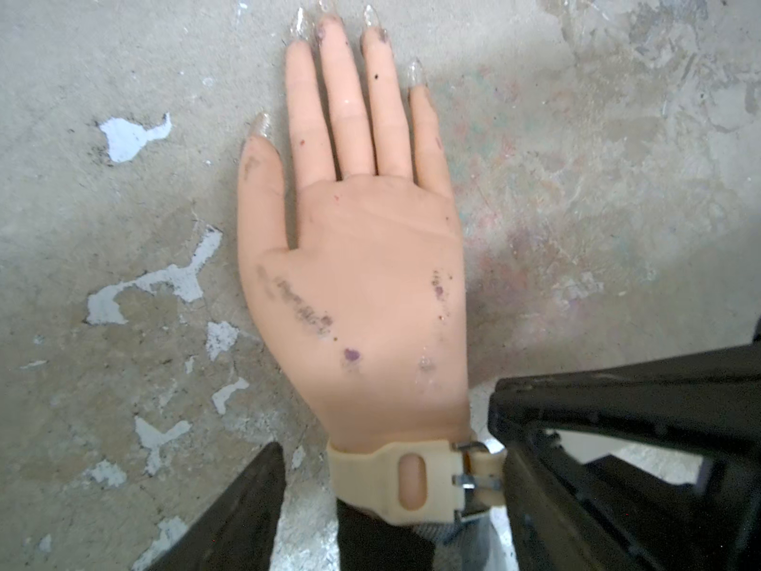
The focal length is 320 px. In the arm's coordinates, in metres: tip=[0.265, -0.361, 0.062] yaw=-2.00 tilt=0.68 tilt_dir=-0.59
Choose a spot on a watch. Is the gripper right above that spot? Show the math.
Watch: pixel (389, 475)
Spot straight below the gripper: (396, 459)
Offset right in the picture: about -0.002 m
Offset up in the picture: about -0.004 m
Picture right, in the arm's axes = (cos(yaw), sin(yaw)) = (cos(-2.00), sin(-2.00)) = (-0.416, -0.909)
Picture up, in the arm's axes = (-sin(yaw), cos(yaw)) = (0.909, -0.416)
Move = offset right * picture right + offset up * picture up = -0.002 * (-0.416, -0.909) + (-0.004) * (0.909, -0.416) = (-0.003, 0.003) m
New position = tip + move = (0.265, -0.361) + (-0.003, 0.003) = (0.262, -0.358) m
Distance to move = sqrt((-0.003)^2 + 0.003^2) = 0.004 m
Lined up (within 0.02 m)? 0.004 < 0.02, so yes
